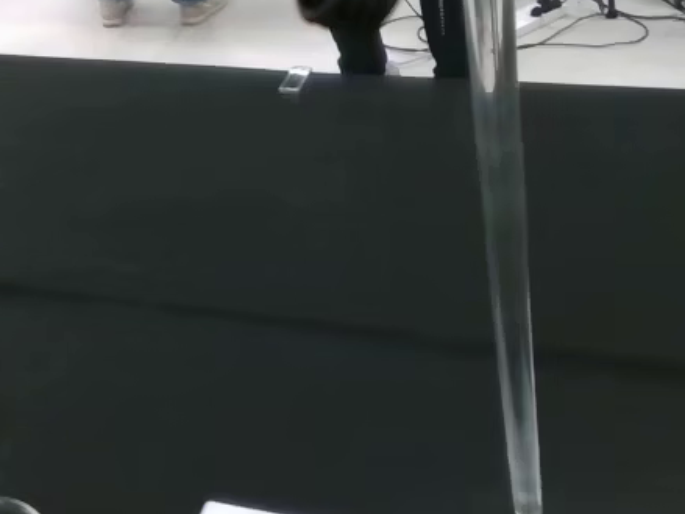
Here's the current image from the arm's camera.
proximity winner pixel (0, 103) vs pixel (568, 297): pixel (568, 297)
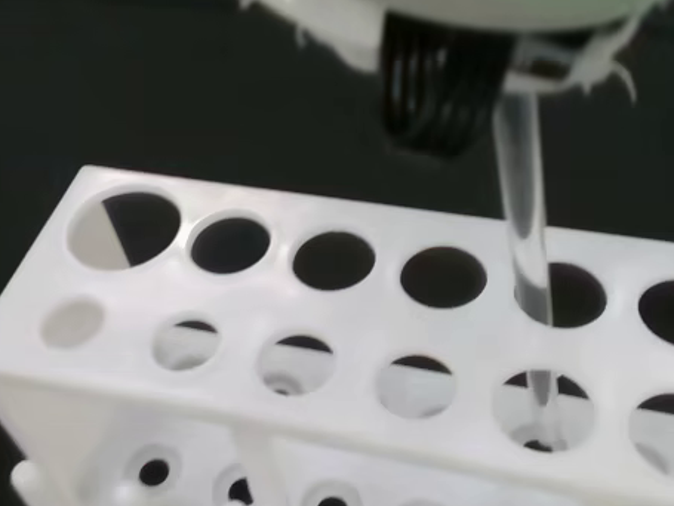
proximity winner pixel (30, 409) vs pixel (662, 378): pixel (662, 378)
